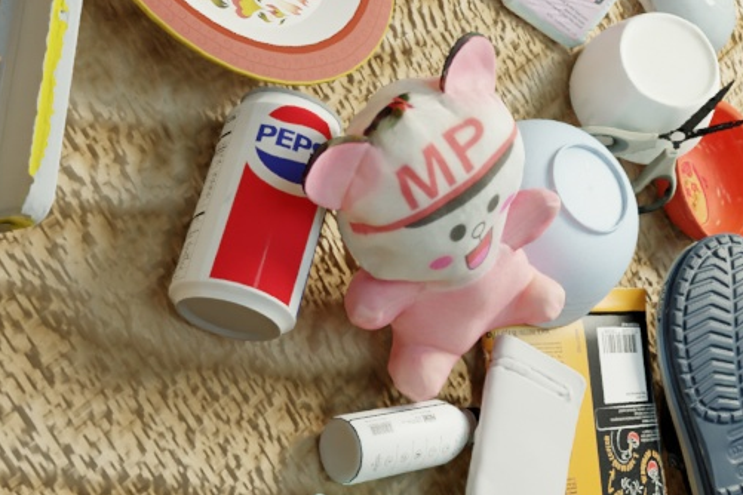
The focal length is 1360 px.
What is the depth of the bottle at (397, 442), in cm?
83.8
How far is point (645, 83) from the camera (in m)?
1.01
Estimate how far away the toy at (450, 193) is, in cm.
79.9
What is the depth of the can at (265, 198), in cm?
76.9
